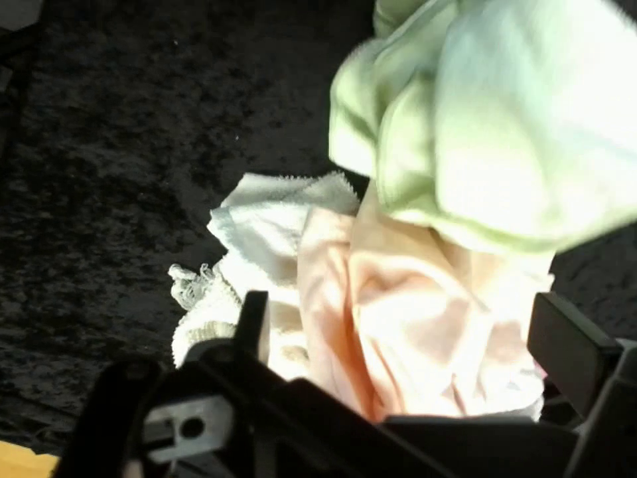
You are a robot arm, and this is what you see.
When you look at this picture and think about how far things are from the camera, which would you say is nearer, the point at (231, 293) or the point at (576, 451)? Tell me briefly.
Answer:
It looks like the point at (576, 451) is nearer.
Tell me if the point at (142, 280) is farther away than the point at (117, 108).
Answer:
Yes.
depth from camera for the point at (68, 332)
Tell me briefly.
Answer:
It's 446 mm away.
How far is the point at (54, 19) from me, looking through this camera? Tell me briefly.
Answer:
It's roughly 294 mm from the lens.
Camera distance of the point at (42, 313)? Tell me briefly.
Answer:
I'd say 431 mm.
